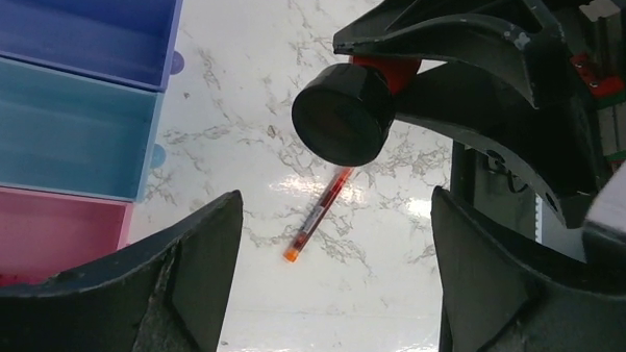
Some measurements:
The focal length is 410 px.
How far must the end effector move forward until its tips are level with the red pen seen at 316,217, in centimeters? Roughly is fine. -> 12
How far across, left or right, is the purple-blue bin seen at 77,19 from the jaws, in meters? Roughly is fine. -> left: 0.21
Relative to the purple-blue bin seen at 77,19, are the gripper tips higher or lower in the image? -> lower
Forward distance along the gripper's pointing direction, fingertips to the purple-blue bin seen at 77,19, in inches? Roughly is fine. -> 8
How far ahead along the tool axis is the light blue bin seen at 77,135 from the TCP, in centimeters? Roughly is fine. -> 12
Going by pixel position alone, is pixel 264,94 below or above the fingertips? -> above
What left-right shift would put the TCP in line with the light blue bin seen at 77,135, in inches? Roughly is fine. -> left: 8
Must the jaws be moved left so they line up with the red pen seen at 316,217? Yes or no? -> yes
